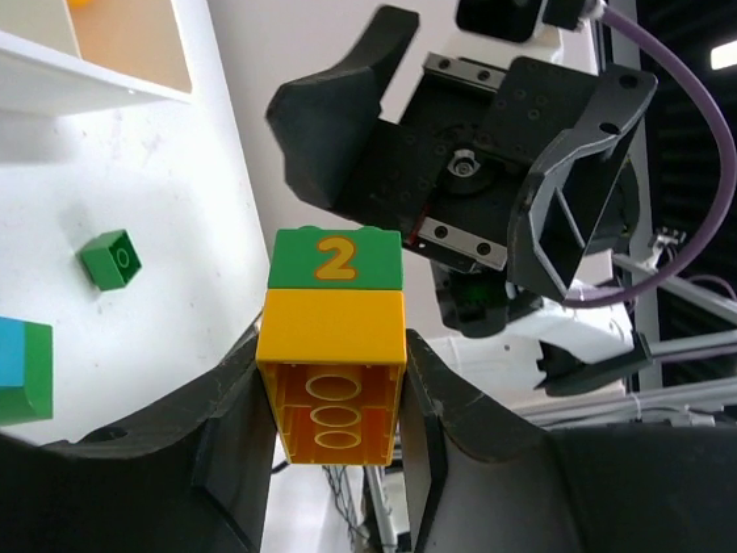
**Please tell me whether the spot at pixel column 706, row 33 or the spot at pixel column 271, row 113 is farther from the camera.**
the spot at pixel column 706, row 33

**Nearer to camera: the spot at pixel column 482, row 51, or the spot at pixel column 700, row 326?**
the spot at pixel column 482, row 51

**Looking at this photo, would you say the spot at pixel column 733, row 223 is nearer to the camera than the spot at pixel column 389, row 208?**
no

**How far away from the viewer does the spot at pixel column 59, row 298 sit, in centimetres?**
about 31.5 centimetres

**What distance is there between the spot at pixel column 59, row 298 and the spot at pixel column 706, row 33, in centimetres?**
about 362.7 centimetres

